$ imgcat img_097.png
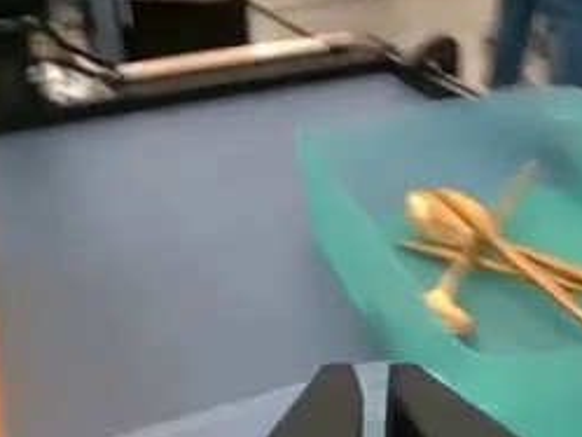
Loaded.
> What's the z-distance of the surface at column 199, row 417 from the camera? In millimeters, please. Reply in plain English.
Looking through the camera, the surface at column 199, row 417 is about 322 mm away.
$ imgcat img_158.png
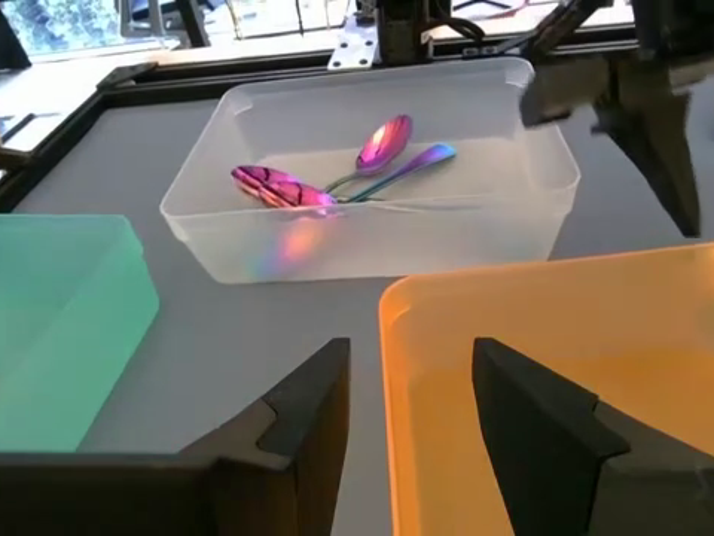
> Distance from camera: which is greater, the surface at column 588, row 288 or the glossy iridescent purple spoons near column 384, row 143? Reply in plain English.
Out of the surface at column 588, row 288 and the glossy iridescent purple spoons near column 384, row 143, the one further from the camera is the glossy iridescent purple spoons near column 384, row 143.
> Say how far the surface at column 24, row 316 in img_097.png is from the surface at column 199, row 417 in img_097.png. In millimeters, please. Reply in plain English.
A straight line from the surface at column 24, row 316 in img_097.png to the surface at column 199, row 417 in img_097.png would be 140 mm long.
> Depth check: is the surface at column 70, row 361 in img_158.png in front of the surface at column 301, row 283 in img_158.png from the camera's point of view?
Yes.
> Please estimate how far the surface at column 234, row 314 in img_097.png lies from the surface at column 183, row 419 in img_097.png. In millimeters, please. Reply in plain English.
The surface at column 183, row 419 in img_097.png lies at a distance from the surface at column 234, row 314 in img_097.png of about 85 mm.
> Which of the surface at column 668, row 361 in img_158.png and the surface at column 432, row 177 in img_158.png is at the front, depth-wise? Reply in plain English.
Comparing the surface at column 668, row 361 in img_158.png and the surface at column 432, row 177 in img_158.png, the smaller distance from the camera belongs to the surface at column 668, row 361 in img_158.png.
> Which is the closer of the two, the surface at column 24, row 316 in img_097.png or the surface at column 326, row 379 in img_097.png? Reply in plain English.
Between the surface at column 24, row 316 in img_097.png and the surface at column 326, row 379 in img_097.png, the one more in the foreground is the surface at column 326, row 379 in img_097.png.
